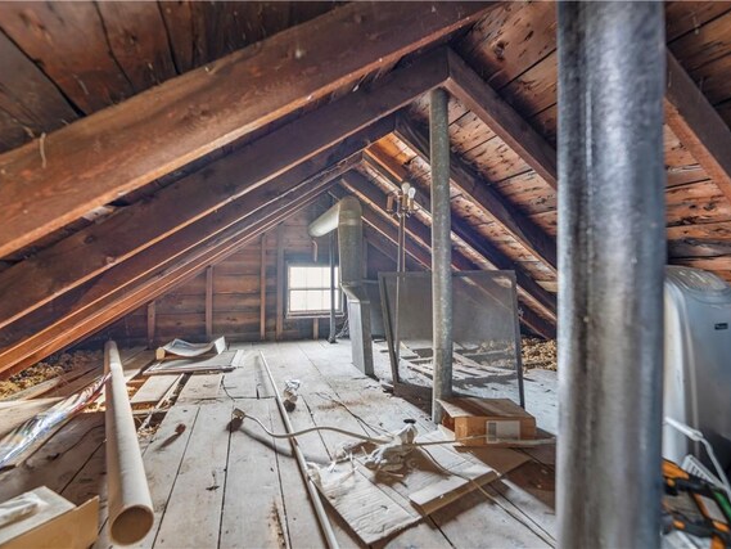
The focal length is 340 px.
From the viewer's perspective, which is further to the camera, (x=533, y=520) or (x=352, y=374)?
(x=352, y=374)

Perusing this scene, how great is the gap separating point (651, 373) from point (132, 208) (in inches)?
63.7

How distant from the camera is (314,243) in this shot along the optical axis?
5.47 meters

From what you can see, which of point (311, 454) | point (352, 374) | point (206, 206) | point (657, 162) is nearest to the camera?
point (657, 162)

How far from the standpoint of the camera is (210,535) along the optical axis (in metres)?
1.22

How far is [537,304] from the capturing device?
3.83m

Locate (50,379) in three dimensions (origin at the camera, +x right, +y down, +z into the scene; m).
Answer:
(-3.00, 1.01, 3.23)

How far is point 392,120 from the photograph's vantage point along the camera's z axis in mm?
2684

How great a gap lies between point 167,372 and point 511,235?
348 cm

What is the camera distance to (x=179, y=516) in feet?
4.32

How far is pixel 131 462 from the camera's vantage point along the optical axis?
134 centimetres

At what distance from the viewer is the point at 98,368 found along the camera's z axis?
3624mm

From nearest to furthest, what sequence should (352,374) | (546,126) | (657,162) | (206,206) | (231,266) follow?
(657,162), (206,206), (546,126), (352,374), (231,266)

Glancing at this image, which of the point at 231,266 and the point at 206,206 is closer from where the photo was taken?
the point at 206,206

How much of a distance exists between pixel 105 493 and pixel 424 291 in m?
2.29

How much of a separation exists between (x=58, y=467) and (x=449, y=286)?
2.20m

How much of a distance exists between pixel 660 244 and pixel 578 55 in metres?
0.37

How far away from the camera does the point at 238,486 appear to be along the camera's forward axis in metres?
1.51

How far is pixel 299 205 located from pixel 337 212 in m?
1.07

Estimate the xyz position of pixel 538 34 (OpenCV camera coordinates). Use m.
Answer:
(0.79, -1.10, 1.59)

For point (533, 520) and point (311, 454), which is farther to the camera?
point (311, 454)

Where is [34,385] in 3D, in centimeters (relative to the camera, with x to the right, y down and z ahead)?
(-301, 100, 308)

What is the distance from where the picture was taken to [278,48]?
82cm
